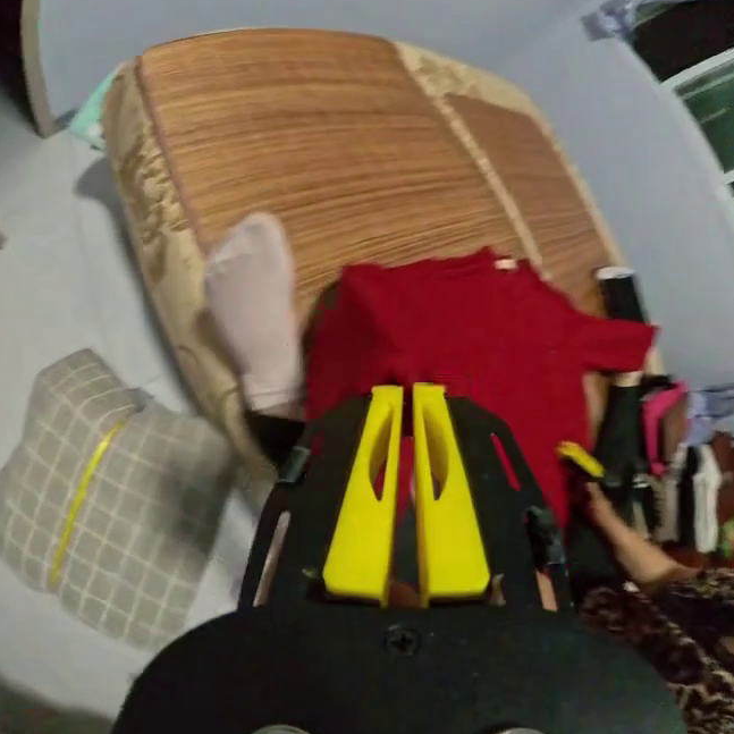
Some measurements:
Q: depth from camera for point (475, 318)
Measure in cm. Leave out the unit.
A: 64.4
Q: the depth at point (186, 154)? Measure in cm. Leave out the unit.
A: 45.5
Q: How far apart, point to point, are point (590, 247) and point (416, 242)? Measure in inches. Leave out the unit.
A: 37.3
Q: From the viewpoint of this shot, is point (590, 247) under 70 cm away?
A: no
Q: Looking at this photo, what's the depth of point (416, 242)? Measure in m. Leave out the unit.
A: 0.639
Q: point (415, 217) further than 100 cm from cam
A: no
